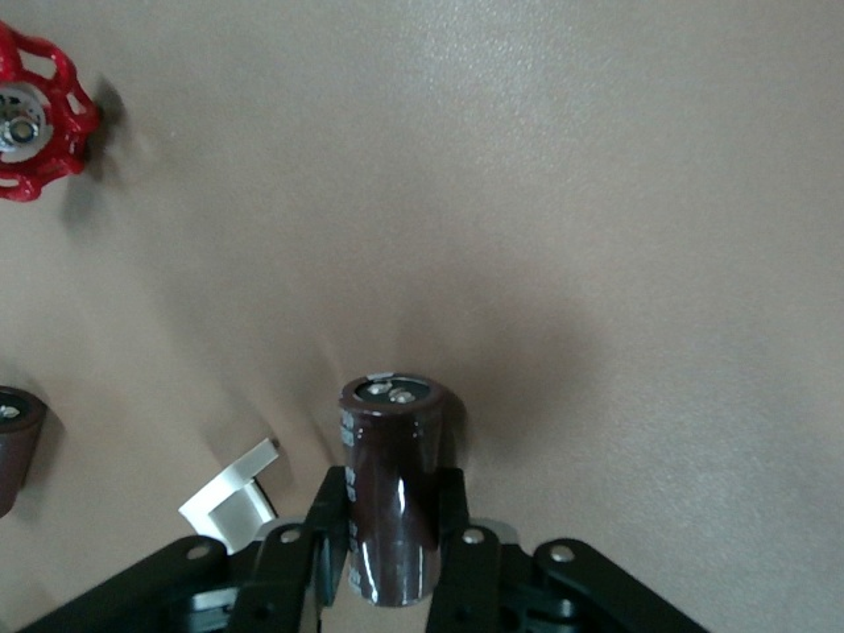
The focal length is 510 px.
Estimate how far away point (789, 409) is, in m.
0.136
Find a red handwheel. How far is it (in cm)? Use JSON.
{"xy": [48, 115], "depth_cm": 14.6}
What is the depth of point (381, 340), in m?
0.158
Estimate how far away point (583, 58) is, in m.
0.131
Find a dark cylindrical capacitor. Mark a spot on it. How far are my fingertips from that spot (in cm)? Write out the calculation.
Where the fingertips would meet: at (394, 515), depth ~ 16.4 cm
Dark cylindrical capacitor: at (391, 422), depth ~ 13.0 cm
Forward = object depth - fingertip depth = 13.0 - 16.4 = -3.4 cm
Right of the fingertips ~ 0.1 cm
Down from the fingertips ~ -3.7 cm
Distance = sqrt(forward**2 + right**2 + down**2) = sqrt((-3.4)**2 + 0.1**2 + (-3.7)**2) = 5.0 cm
